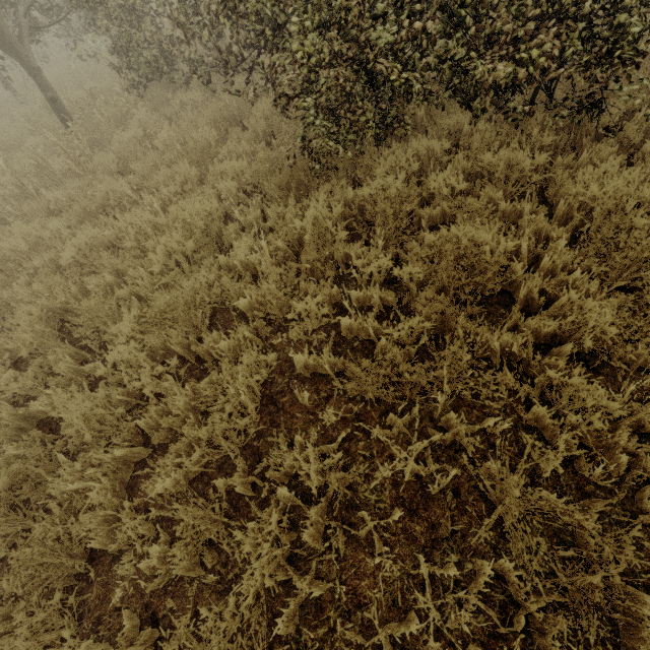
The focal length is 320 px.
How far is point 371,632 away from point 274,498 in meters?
1.02

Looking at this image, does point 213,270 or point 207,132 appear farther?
point 207,132

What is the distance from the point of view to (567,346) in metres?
2.51

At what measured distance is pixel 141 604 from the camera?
7.97ft

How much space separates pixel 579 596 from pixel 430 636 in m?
0.89

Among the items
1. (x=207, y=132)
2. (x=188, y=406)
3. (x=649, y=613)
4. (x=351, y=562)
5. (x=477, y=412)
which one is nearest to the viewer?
(x=649, y=613)

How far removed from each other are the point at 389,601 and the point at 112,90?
11.4 m

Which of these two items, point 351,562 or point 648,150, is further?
point 648,150

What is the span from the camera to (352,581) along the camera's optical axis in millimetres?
2258

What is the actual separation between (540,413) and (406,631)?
5.55 ft

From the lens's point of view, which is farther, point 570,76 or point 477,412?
point 570,76

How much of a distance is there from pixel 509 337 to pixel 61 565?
3951mm

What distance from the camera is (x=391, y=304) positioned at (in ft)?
11.3

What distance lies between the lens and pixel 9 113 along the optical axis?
910 centimetres

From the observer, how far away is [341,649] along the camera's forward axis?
2080 millimetres

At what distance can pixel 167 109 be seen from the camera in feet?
22.9

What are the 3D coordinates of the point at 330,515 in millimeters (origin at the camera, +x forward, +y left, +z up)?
(2508, -43, -1469)

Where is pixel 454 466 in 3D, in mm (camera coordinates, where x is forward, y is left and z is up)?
(2525, -1006, -1101)

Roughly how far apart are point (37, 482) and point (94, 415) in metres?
0.85

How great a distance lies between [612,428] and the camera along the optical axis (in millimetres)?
2359

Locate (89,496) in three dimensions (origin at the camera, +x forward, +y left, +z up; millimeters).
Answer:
(2775, 2008, -1461)

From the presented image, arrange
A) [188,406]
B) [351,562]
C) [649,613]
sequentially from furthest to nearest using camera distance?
[188,406] → [351,562] → [649,613]

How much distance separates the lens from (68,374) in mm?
3561
